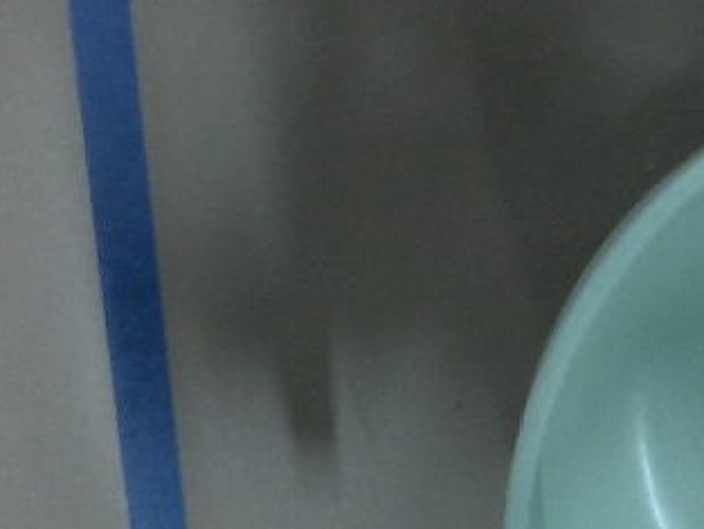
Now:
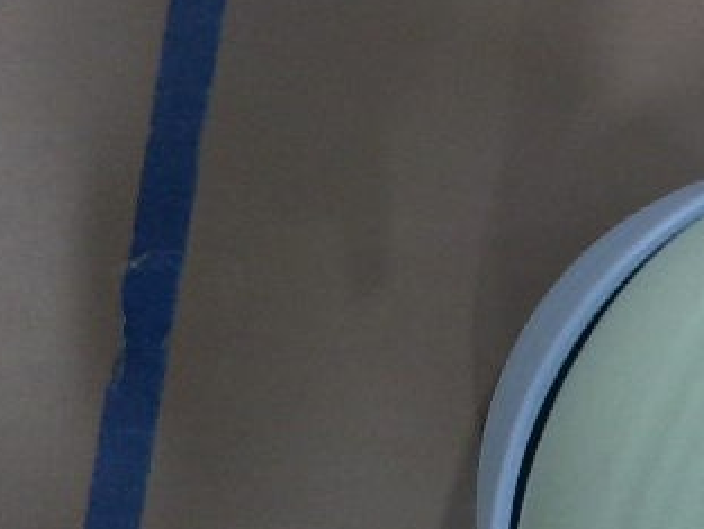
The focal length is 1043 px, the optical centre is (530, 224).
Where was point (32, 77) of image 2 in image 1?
out of view
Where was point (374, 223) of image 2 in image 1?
out of view
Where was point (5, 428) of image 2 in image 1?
out of view
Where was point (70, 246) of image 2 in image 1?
out of view
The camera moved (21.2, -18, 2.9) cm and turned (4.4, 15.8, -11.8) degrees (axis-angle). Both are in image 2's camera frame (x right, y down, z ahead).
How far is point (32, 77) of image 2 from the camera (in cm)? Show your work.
Same point in image 1: out of view, so can't triangulate
Estimated depth ~ 18.9 cm
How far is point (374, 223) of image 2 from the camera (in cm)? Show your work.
Same point in image 1: out of view, so can't triangulate
Estimated depth ~ 21.5 cm
